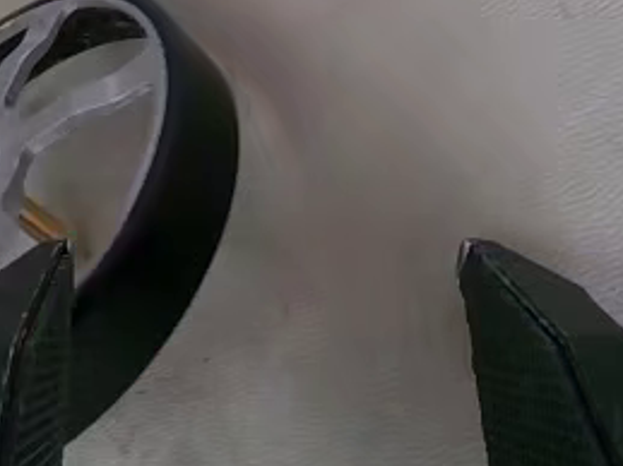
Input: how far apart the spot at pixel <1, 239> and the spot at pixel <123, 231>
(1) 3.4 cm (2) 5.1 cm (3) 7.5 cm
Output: (1) 3.4 cm
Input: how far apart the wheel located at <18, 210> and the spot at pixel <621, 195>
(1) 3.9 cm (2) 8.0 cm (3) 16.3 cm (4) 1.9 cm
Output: (2) 8.0 cm
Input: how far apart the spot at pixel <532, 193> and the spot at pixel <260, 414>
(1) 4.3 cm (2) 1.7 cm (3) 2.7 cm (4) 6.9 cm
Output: (1) 4.3 cm
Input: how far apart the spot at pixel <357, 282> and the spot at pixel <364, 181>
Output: 1.3 cm
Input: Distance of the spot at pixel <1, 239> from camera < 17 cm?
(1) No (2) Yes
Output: (2) Yes
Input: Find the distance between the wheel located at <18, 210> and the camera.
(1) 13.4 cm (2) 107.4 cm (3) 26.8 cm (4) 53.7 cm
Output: (1) 13.4 cm
